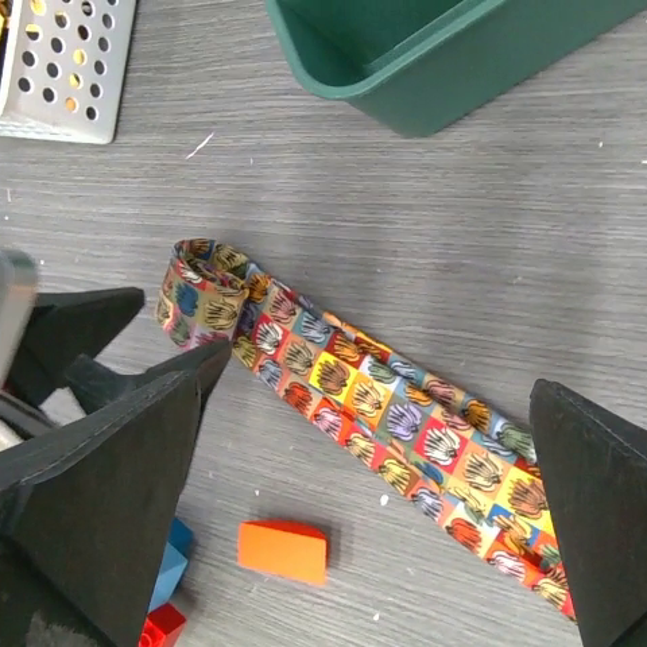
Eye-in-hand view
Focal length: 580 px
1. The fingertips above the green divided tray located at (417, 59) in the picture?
No.
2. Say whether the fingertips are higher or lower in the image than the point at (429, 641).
Higher.
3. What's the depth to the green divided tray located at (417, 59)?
219 millimetres.
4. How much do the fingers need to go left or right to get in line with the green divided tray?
Right by 20 millimetres.
